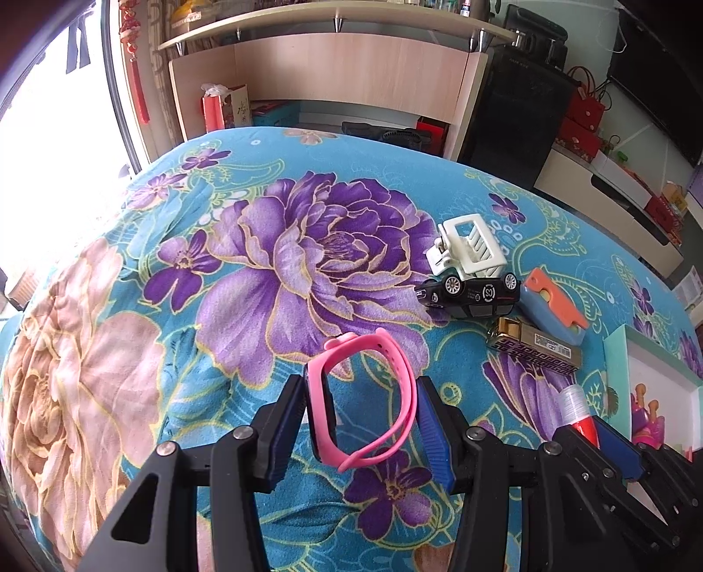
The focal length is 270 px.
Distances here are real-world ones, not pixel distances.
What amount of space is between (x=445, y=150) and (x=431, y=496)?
126.5 cm

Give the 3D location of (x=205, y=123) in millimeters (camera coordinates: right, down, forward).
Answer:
(-748, -923, 944)

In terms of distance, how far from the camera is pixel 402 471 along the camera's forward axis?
11.9cm

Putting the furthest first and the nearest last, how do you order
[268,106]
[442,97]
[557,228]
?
1. [268,106]
2. [442,97]
3. [557,228]

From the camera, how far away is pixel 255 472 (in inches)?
2.46

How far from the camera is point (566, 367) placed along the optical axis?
151mm

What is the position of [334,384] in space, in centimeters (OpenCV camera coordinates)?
(-1.2, 4.1, 14.3)

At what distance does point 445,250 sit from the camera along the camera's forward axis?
184 millimetres

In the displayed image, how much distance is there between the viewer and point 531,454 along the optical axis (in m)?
0.07

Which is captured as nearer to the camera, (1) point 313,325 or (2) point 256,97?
(1) point 313,325

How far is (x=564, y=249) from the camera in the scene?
0.23 metres

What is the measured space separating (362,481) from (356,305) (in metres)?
0.11

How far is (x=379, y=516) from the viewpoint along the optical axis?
0.346 ft

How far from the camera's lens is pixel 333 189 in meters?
0.24

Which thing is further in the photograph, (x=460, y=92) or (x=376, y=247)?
(x=460, y=92)

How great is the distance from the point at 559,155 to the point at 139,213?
4.596 feet

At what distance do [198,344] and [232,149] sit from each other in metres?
0.28

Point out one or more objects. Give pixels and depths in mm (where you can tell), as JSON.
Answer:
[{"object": "pink wristband watch", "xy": [364, 400], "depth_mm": 140}, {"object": "bottle", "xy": [575, 409]}, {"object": "white tray", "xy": [615, 364]}]
